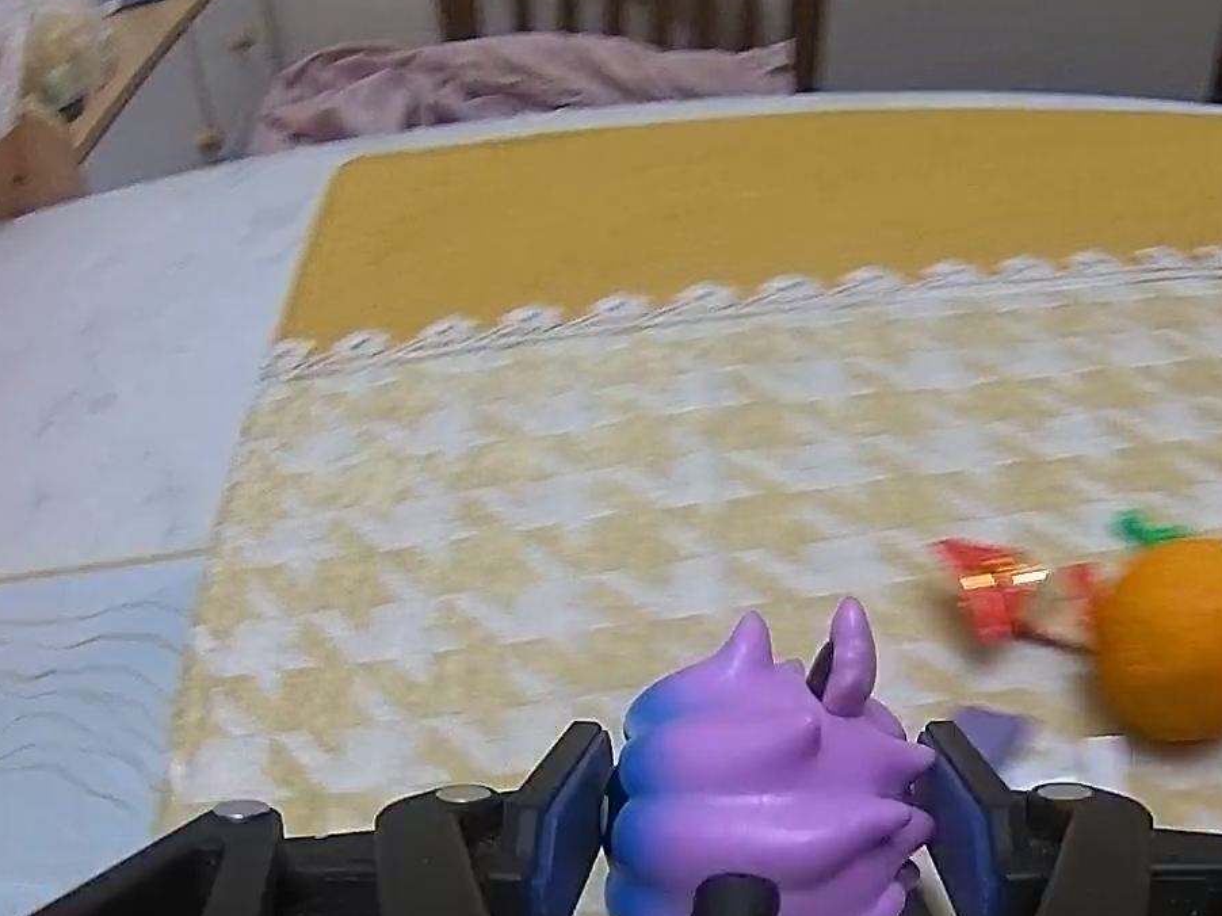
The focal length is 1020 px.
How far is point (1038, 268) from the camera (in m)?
0.43
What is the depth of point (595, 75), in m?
0.92
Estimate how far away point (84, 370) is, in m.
0.38
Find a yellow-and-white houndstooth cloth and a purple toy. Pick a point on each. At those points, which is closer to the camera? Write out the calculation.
Yellow-and-white houndstooth cloth: pixel (512, 495), depth ~ 32.4 cm
Purple toy: pixel (768, 831), depth ~ 11.7 cm
Depths: 11.7 < 32.4
Closer to the camera: purple toy
